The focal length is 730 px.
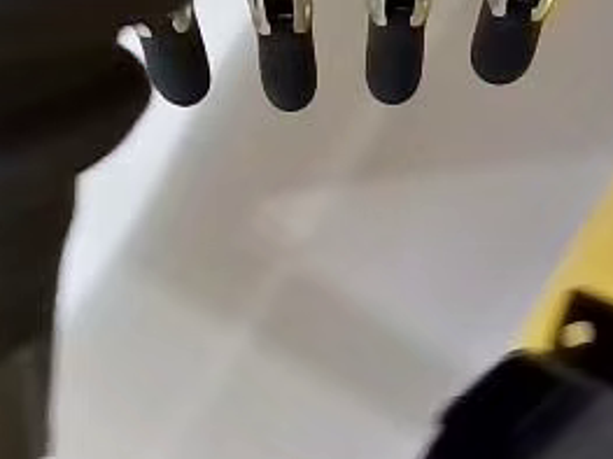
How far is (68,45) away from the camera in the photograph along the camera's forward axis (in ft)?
0.20

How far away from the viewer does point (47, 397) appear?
17.8cm

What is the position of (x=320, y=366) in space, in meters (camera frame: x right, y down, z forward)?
(0.012, 0.114, 0.611)

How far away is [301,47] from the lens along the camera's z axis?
0.19 meters

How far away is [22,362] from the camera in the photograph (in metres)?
0.16

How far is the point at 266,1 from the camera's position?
0.584ft

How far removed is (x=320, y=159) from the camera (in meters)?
0.60

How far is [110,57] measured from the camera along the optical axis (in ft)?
0.22

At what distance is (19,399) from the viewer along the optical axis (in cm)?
16.7

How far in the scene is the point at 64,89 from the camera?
6.6cm
